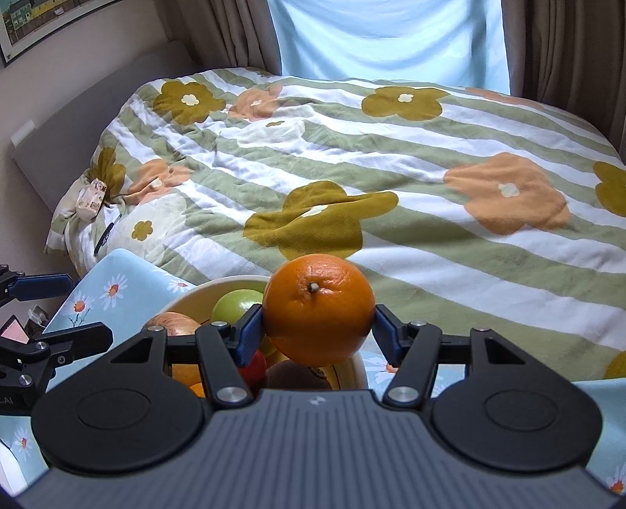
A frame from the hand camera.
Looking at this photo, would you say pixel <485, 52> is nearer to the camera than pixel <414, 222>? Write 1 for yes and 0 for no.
0
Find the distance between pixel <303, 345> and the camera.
About 11.9 cm.
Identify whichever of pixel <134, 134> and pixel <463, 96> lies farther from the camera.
It would be pixel <134, 134>.
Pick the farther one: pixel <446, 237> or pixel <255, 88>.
Looks like pixel <255, 88>.
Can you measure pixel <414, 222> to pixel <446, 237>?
Estimated: 6.3 cm.
